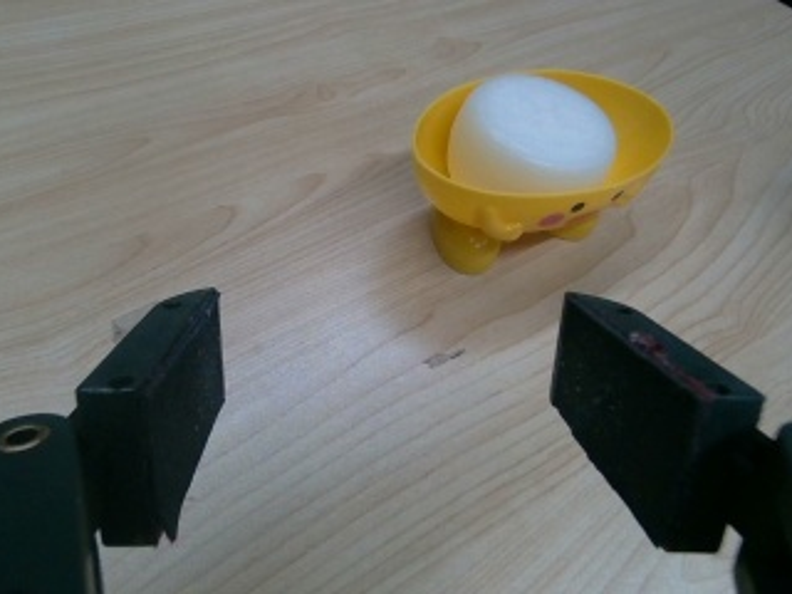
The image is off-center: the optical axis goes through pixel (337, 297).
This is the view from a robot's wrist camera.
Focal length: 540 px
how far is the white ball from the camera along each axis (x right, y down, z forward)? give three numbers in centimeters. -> (7.5, -6.3, 20.8)
